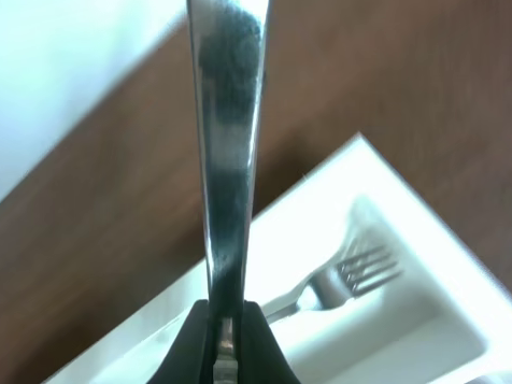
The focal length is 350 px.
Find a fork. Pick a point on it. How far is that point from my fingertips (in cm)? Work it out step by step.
Where the fingertips would meet: pixel (223, 317), depth ≈ 9.5 cm
Fork: pixel (350, 276), depth ≈ 22.5 cm
Ahead = object depth - fingertip depth = 22.5 - 9.5 = 13.0 cm
Right of the fingertips ≈ 8.2 cm
Down from the fingertips ≈ 2.2 cm
Straight-line distance = √(ahead² + right² + down²) = √(13.0² + 8.2² + 2.2²) = 15.5 cm
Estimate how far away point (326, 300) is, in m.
0.230
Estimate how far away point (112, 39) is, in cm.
29.0
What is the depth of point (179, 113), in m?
0.296
